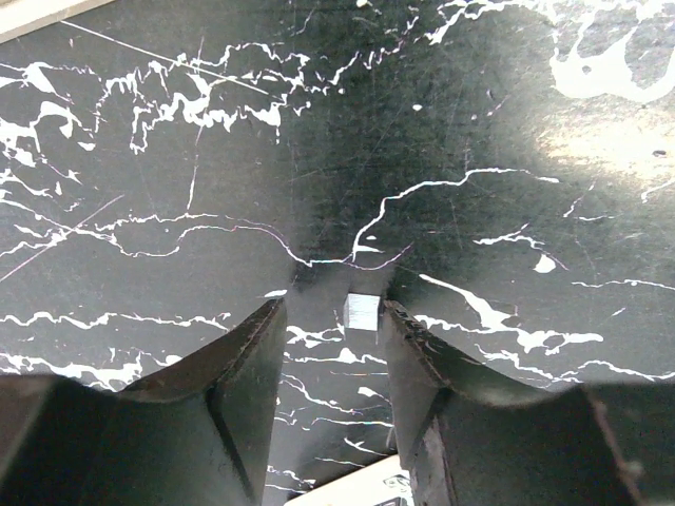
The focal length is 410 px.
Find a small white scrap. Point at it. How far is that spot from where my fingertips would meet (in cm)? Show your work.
Where the fingertips would meet: pixel (333, 310), depth ≈ 14.9 cm
Small white scrap: pixel (362, 308), depth ≈ 15.3 cm
Forward = object depth - fingertip depth = 15.3 - 14.9 = 0.4 cm
Right of the fingertips ≈ 1.1 cm
Down from the fingertips ≈ 0.0 cm
Distance = √(forward² + right² + down²) = √(0.4² + 1.1² + 0.0²) = 1.2 cm
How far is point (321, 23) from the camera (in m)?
0.109
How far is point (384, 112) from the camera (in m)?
0.117
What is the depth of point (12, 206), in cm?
16.8
